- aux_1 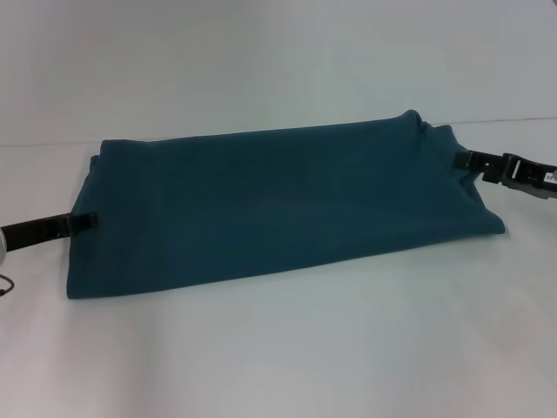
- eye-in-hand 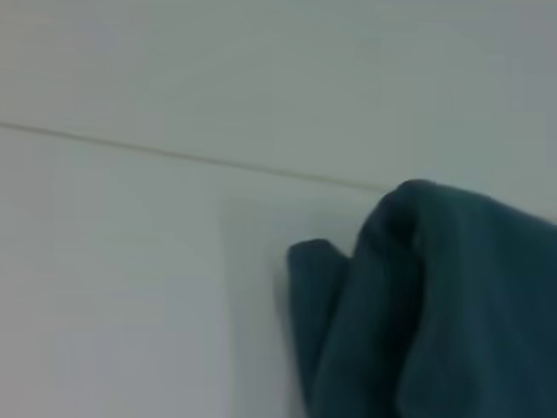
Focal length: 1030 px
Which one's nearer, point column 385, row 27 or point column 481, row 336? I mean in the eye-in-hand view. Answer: That would be point column 481, row 336.
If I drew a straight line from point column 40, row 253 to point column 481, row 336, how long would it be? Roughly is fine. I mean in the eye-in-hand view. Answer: I'd say 0.12m.
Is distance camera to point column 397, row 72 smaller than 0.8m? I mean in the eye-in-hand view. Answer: yes
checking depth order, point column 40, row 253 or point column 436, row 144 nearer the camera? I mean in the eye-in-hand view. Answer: Point column 40, row 253, it seems.
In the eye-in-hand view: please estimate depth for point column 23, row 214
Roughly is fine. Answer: Point column 23, row 214 sits about 0.29m away.
